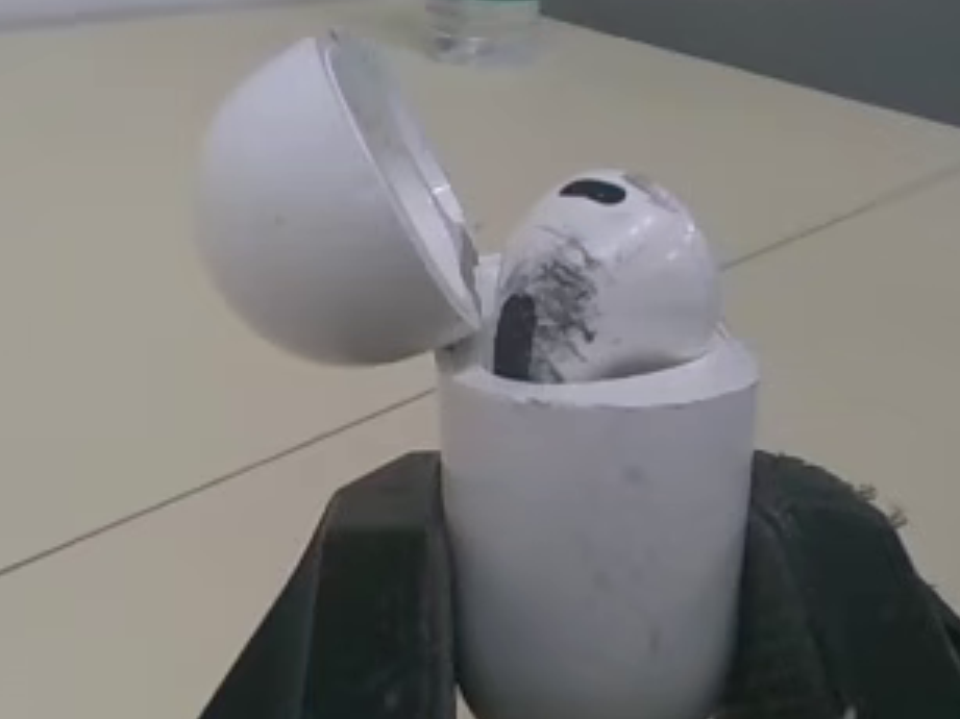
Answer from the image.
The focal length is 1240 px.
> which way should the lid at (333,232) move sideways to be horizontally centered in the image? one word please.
Right.
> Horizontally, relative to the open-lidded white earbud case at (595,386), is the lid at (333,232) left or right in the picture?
Left.
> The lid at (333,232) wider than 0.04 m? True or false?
False.
